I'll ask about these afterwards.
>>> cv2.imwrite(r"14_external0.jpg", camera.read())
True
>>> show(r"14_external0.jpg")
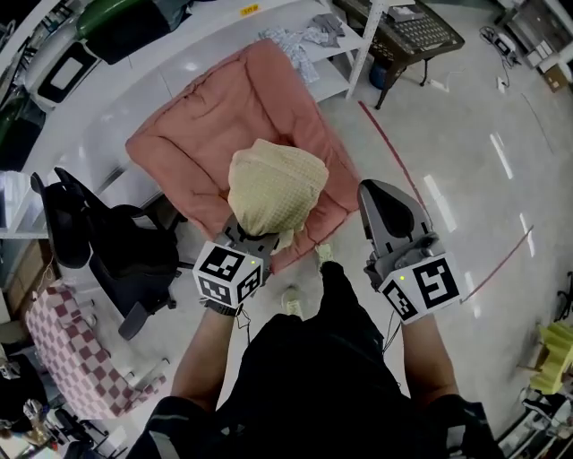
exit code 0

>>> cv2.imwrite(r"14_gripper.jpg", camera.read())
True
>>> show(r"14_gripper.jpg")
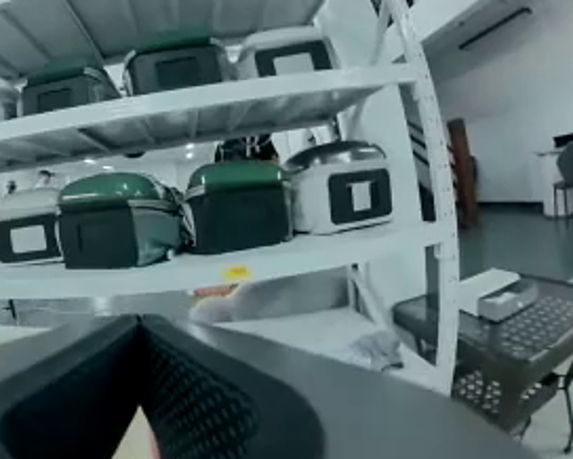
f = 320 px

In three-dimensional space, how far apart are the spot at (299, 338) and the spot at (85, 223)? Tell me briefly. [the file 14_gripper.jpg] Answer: distance from the spot at (299, 338) to the spot at (85, 223) is roughly 895 millimeters
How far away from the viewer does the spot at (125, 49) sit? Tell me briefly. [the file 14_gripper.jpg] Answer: The spot at (125, 49) is at a depth of 1081 millimeters.
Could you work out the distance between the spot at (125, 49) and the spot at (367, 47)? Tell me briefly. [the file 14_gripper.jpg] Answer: From the spot at (125, 49) to the spot at (367, 47) it is 1048 millimeters.
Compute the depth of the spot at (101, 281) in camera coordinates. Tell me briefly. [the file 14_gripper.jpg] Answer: The z-distance from the camera to the spot at (101, 281) is 667 millimeters.
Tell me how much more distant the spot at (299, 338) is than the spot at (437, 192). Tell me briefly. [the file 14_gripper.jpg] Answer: The depth of the spot at (299, 338) exceeds that of the spot at (437, 192) by 371 millimeters.
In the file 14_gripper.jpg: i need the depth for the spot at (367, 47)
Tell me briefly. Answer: Relative to the camera, the spot at (367, 47) sits at a depth of 1295 millimeters.
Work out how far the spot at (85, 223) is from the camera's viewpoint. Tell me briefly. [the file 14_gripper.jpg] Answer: The spot at (85, 223) sits 721 millimeters from the camera.
